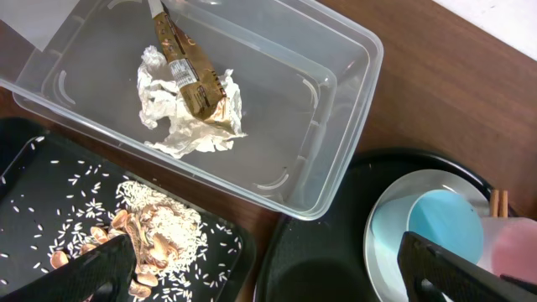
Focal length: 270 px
Aligning the TCP with the blue cup near x=435, y=214 requires a shift to the right.
Counting only the direction the gripper points, the blue cup near x=435, y=214 is ahead of the jaw tips by 15.5 centimeters.
The forward offset of the shallow black tray near x=38, y=187 from the gripper's fingertips along the gripper's axis is 15.6 centimeters.
The white tissue near x=195, y=135 is located 18.9 centimeters from the end effector's fingertips.
Measured sideways from the fingers, the position of the shallow black tray near x=38, y=187 is 23.2 centimeters to the left.
